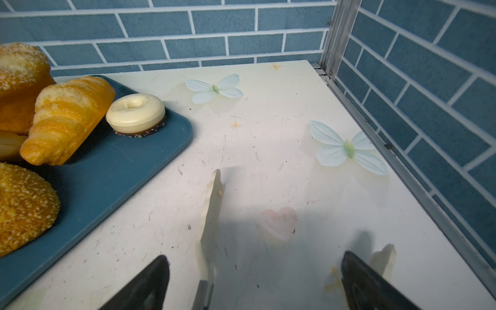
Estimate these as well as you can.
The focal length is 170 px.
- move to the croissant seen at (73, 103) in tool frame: left 0.192 m / up 0.056 m / forward 0.137 m
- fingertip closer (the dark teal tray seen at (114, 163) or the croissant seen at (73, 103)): the dark teal tray
